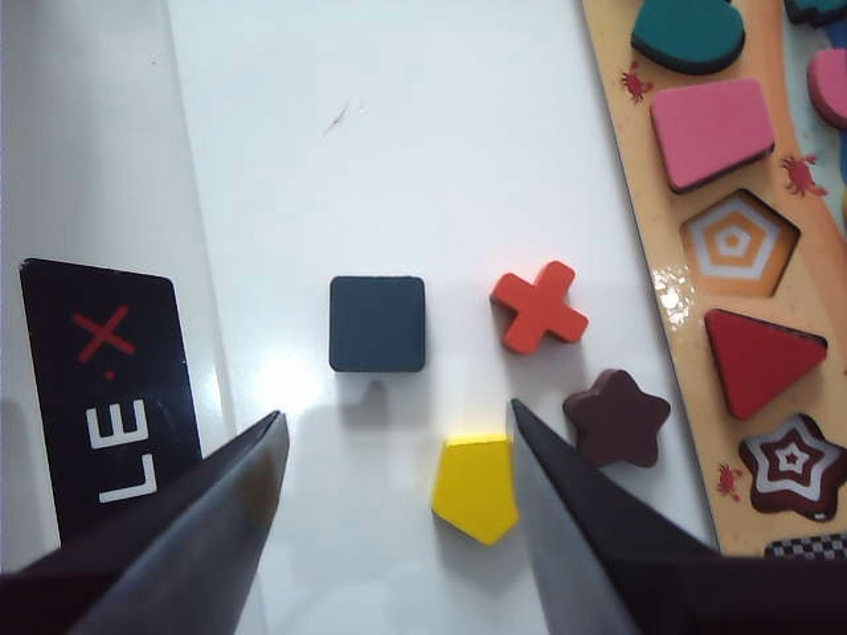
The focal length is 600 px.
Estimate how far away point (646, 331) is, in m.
0.225
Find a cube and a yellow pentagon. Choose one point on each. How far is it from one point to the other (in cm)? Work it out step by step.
Cube: at (377, 324), depth ~ 21.0 cm
Yellow pentagon: at (477, 491), depth ~ 20.7 cm
Offset in the image plane ~ 6.7 cm
Depth offset = 21.0 - 20.7 = 0.3 cm
Straight-line distance = sqrt(offset in the image plane**2 + depth offset**2) = sqrt(6.7**2 + 0.3**2) = 6.7 cm
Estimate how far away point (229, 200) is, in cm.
22.7
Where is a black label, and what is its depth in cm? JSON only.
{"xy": [99, 384], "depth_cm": 26.1}
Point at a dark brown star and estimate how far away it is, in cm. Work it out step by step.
Pixel: (618, 418)
Edges: (567, 418), (667, 418)
Apparent size = 667 - 567 = 100 px
Real size ~ 3.5 cm
Distance = focal length * real size / apparent size = 600 * 3.5 / 100 = 21.0 cm
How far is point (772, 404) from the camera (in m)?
0.210
